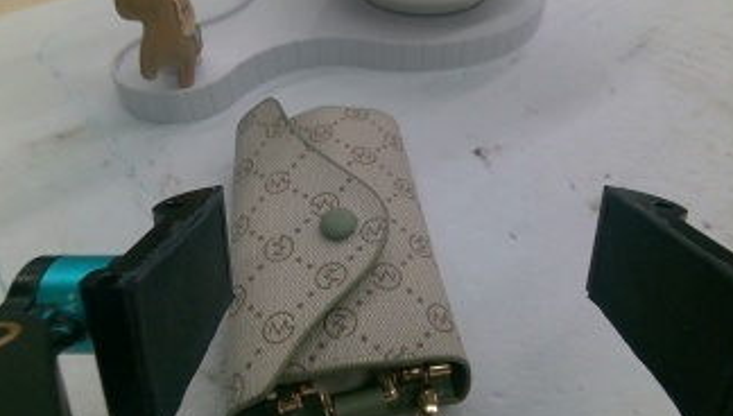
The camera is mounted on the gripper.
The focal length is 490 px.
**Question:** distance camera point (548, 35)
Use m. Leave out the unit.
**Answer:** 0.272

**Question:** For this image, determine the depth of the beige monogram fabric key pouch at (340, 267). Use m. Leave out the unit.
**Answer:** 0.130

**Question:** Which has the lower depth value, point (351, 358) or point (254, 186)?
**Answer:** point (351, 358)

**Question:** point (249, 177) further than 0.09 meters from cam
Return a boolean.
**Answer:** True

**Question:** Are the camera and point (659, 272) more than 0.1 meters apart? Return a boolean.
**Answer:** False

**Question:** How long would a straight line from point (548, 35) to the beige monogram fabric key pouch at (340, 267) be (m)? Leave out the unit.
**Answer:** 0.211

